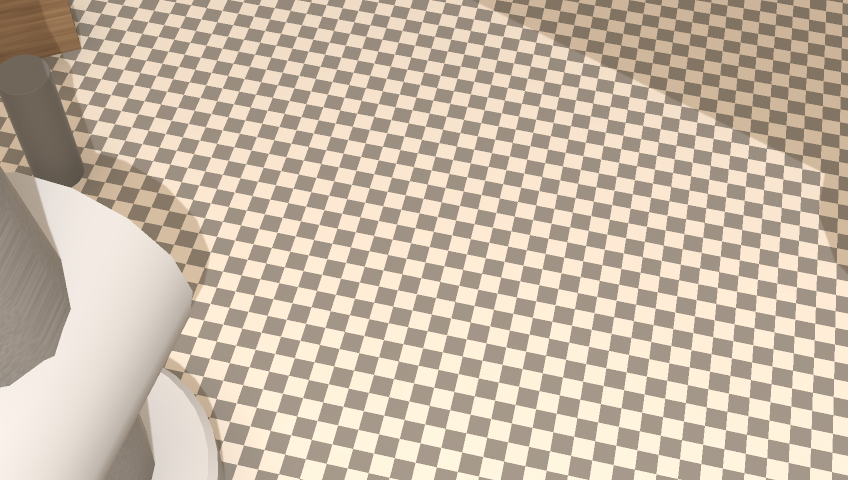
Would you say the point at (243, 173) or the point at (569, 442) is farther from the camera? point at (243, 173)
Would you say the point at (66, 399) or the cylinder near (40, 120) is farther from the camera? cylinder near (40, 120)
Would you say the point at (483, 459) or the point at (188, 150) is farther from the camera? point at (188, 150)
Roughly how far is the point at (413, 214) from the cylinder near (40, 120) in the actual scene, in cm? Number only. 21.2
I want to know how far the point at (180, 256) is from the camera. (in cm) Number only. 64.6
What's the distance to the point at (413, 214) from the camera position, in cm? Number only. 66.6
